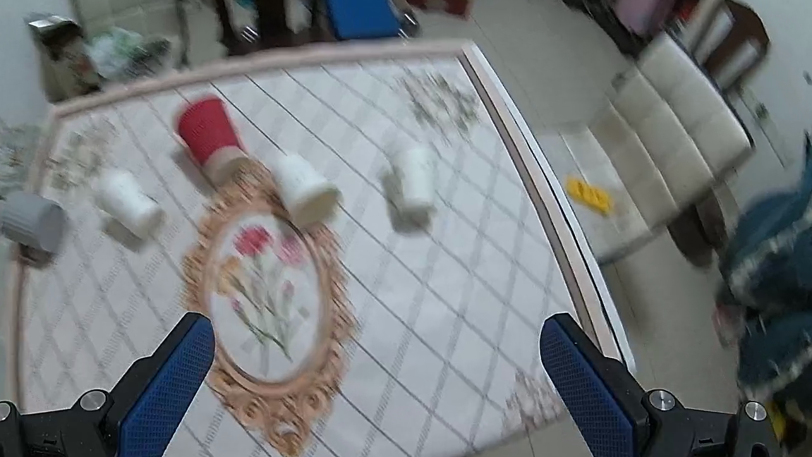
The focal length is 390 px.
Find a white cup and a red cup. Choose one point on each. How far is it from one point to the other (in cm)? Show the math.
White cup: pixel (308, 195), depth ~ 47.1 cm
Red cup: pixel (206, 129), depth ~ 50.0 cm
Offset across the image ~ 18.0 cm
Depth offset = 50.0 - 47.1 = 2.9 cm
Distance = sqrt(offset across the image**2 + depth offset**2) = sqrt(18.0**2 + 2.9**2) = 18.2 cm
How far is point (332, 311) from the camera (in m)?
0.467
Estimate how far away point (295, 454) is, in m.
0.372
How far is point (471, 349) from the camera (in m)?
0.457
